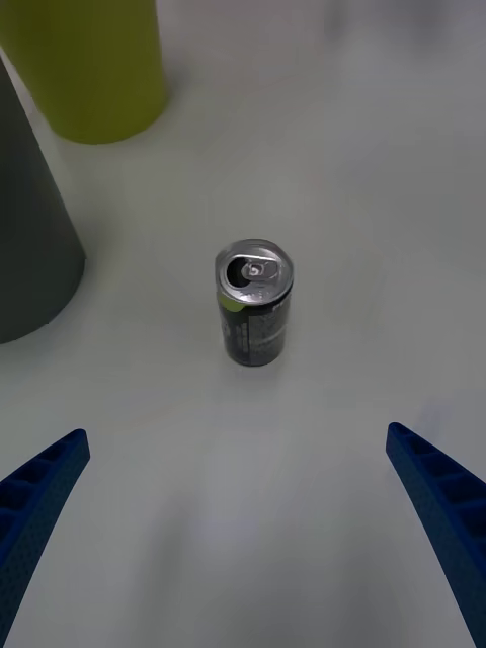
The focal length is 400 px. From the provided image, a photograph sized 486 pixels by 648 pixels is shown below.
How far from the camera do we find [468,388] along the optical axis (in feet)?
1.063

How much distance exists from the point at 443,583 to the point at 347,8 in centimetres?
74.2

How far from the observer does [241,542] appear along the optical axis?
0.278 meters

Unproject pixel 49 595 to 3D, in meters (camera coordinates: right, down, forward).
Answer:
(-0.131, 0.183, 0.268)

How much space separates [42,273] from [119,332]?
8.0 centimetres

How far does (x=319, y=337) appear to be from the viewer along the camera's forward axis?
13.73 inches

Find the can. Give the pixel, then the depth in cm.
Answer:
(253, 302), 25.0 cm

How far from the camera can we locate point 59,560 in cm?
27.7

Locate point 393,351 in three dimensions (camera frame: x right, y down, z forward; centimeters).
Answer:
(13.0, 2.2, 34.0)

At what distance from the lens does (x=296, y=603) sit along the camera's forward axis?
260mm

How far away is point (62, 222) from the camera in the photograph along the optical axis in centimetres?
34.2

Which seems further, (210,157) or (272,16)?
(272,16)

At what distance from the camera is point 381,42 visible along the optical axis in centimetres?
55.9

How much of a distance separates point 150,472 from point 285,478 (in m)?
0.102

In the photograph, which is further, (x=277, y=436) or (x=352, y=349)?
(x=352, y=349)

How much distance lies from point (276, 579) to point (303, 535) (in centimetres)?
3.3

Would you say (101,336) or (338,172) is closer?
(101,336)

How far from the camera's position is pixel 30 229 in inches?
11.79
